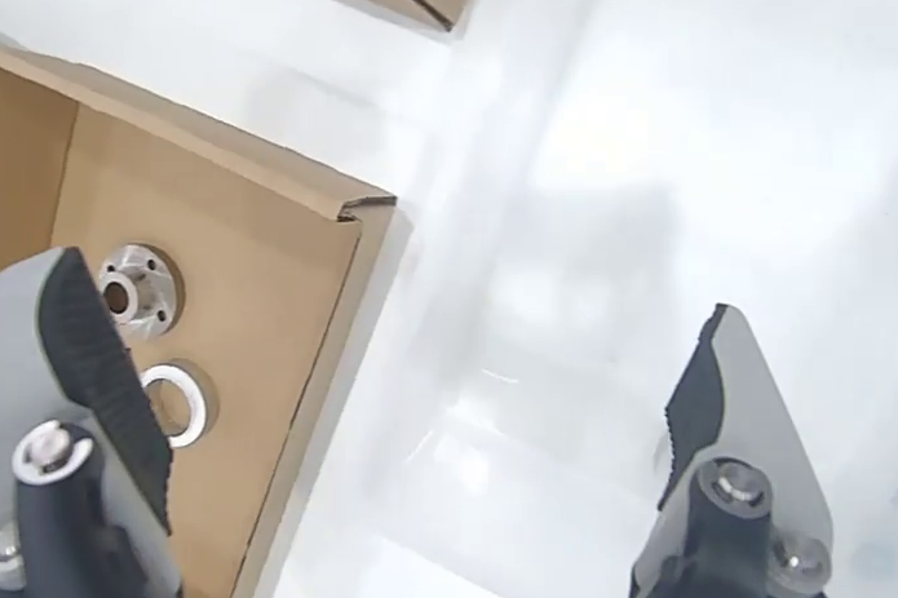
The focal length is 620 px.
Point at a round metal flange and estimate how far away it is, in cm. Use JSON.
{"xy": [136, 277], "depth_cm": 34.8}
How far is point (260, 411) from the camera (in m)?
0.35
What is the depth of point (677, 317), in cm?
27.4
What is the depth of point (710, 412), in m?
0.10
